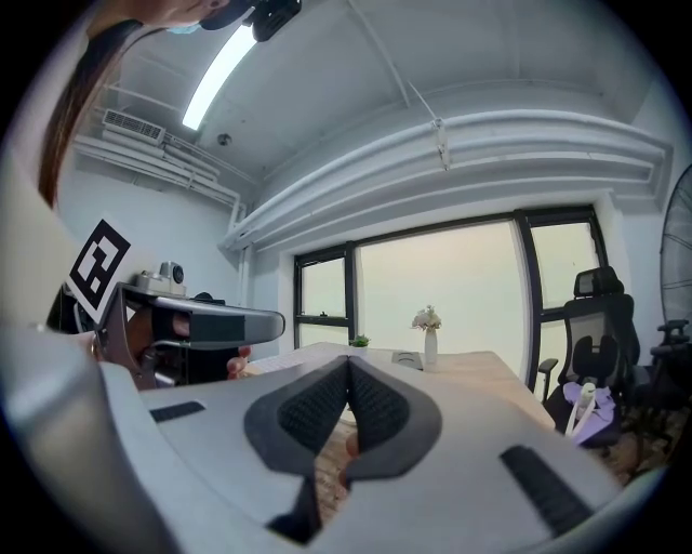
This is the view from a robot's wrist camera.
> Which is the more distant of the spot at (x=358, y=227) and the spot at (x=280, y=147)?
The spot at (x=280, y=147) is more distant.
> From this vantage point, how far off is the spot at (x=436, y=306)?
It's roughly 1.36 metres from the lens.
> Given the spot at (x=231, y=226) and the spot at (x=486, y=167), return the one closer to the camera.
The spot at (x=486, y=167) is closest.
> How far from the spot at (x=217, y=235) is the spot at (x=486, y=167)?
3.40 metres or so.
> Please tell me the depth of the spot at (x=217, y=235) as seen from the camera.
Approximately 2.17 metres.
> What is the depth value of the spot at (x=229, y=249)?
That's 2.32 metres.
